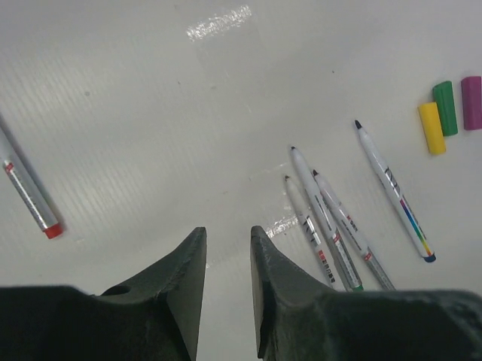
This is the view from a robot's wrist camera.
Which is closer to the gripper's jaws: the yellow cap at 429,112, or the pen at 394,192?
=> pen
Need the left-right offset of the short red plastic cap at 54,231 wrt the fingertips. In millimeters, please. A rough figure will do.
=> left: 120
